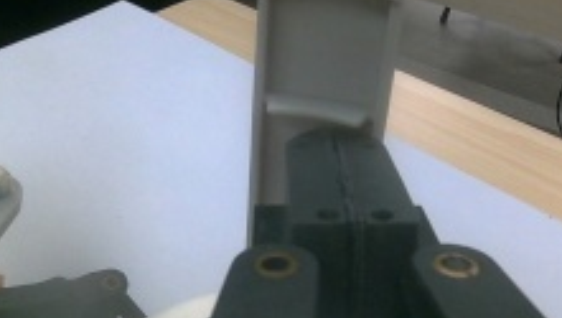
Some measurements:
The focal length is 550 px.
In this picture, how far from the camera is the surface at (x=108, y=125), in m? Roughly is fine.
about 0.36 m
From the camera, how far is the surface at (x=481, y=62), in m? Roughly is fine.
about 1.67 m
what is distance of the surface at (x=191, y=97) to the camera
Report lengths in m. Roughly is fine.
about 0.38 m
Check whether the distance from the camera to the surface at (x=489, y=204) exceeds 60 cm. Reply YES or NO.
NO
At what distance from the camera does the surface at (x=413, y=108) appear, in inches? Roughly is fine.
about 16 in
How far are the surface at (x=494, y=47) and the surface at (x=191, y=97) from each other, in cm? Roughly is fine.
about 158 cm
